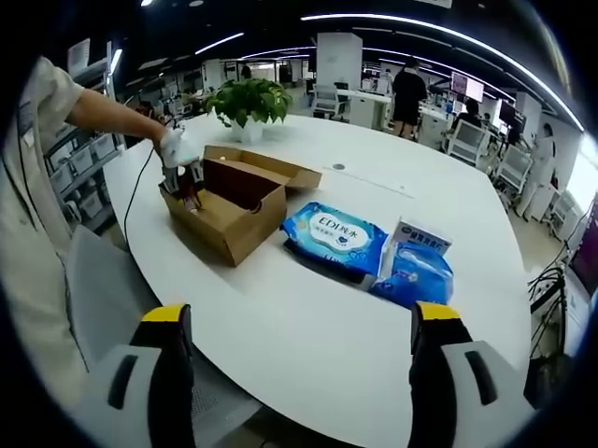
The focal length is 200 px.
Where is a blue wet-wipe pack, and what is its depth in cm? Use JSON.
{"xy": [346, 243], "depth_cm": 32.1}
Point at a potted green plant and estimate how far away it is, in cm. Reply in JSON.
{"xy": [244, 105], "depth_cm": 65.2}
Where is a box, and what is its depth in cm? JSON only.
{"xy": [244, 201], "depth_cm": 45.8}
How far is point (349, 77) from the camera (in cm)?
423.4
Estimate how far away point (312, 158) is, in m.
0.661
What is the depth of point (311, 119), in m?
1.109
